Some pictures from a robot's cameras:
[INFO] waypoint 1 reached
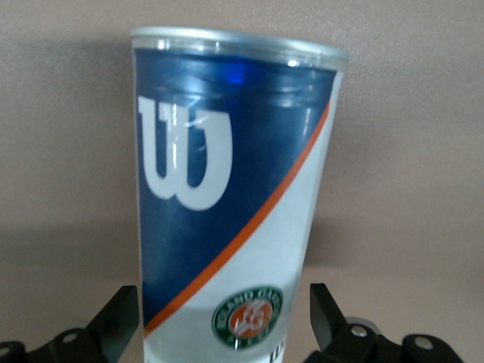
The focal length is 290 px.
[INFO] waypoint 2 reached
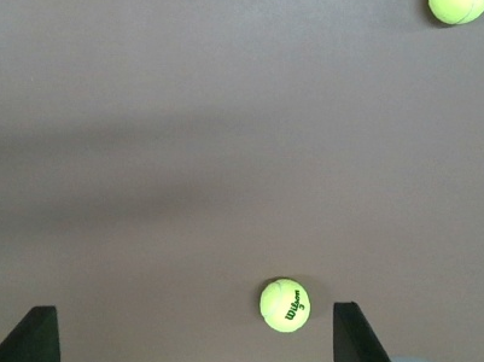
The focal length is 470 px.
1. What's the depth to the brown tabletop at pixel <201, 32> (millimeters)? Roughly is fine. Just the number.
582
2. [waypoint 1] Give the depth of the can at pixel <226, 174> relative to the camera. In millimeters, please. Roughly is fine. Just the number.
91
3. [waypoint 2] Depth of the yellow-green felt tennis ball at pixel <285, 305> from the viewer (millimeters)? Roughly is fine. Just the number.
627
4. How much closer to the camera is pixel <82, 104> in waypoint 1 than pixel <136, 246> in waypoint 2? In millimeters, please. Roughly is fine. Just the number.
523
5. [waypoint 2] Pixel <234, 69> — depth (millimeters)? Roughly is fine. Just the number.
596
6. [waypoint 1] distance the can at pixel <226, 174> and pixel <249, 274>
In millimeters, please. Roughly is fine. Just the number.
38
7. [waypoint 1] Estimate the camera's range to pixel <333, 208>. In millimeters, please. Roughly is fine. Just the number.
162
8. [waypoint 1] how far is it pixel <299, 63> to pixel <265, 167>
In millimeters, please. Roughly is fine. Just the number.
34
